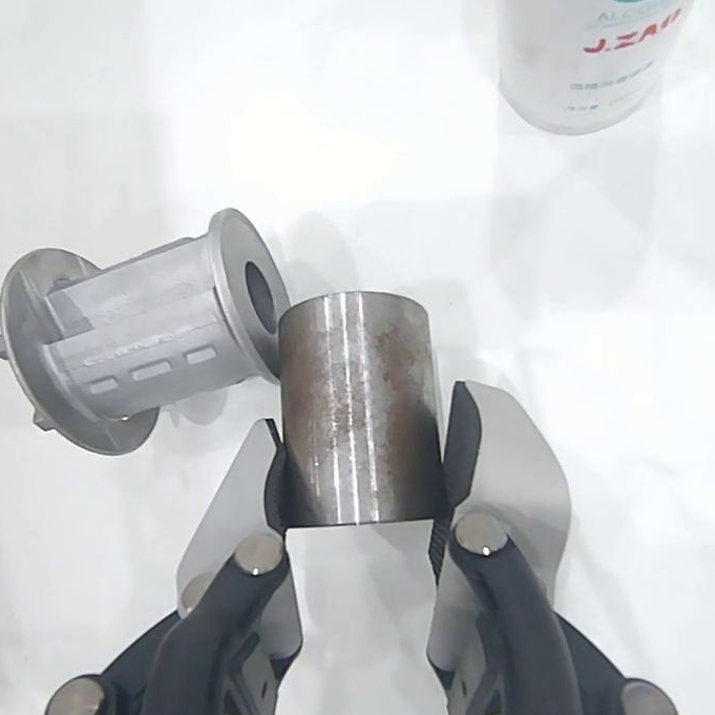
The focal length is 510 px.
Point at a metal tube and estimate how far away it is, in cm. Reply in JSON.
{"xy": [356, 395], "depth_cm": 10.7}
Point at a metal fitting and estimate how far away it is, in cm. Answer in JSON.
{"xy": [135, 340], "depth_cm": 12.4}
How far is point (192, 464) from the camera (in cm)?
17.5
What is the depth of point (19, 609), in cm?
20.7
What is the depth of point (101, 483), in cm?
18.6
